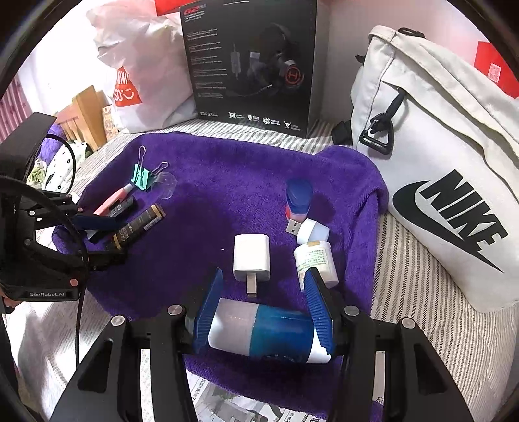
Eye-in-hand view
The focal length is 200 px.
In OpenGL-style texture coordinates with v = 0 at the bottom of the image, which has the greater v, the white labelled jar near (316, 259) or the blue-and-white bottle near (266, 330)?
the white labelled jar
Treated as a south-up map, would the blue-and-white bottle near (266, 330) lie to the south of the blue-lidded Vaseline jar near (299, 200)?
no
